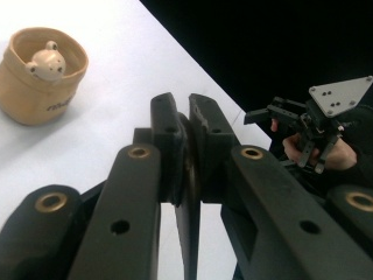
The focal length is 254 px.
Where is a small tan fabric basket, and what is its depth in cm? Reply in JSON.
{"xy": [36, 78], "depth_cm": 22.6}
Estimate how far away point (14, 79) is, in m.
0.239
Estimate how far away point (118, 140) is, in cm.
34.5
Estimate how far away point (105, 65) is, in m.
0.405
